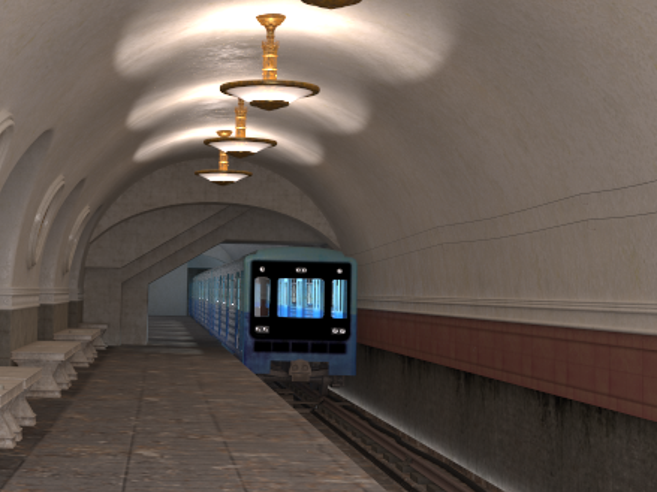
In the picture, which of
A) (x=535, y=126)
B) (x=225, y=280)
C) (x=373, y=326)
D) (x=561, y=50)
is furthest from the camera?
(x=225, y=280)

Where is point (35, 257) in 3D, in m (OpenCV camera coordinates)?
(-3.67, 0.16, 16.40)

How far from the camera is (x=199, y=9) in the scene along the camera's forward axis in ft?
40.7

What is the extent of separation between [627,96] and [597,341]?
9.45 ft

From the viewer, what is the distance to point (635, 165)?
10.7m

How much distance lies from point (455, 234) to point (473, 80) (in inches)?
184

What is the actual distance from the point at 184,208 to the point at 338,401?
5.20 m

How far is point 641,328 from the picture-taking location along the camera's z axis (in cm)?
1113

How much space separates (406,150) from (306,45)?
316cm

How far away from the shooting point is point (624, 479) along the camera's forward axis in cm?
1182

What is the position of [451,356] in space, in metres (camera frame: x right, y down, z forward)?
(1.62, 1.47, 18.15)

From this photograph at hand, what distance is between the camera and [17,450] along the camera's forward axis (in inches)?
389

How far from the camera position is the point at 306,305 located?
82.9 feet

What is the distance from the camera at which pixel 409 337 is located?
21.1m

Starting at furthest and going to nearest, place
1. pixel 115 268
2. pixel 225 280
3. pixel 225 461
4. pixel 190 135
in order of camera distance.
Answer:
pixel 225 280, pixel 115 268, pixel 190 135, pixel 225 461

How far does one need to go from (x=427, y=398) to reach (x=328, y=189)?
595 cm

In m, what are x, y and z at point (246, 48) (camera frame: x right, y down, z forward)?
(-0.93, -2.25, 15.02)

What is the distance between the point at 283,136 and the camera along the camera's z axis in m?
22.4

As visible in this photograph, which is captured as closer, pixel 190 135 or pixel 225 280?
pixel 190 135

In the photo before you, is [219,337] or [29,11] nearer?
[29,11]

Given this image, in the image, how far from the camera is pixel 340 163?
2183 cm

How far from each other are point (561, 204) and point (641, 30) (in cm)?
372

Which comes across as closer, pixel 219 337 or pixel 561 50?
pixel 561 50
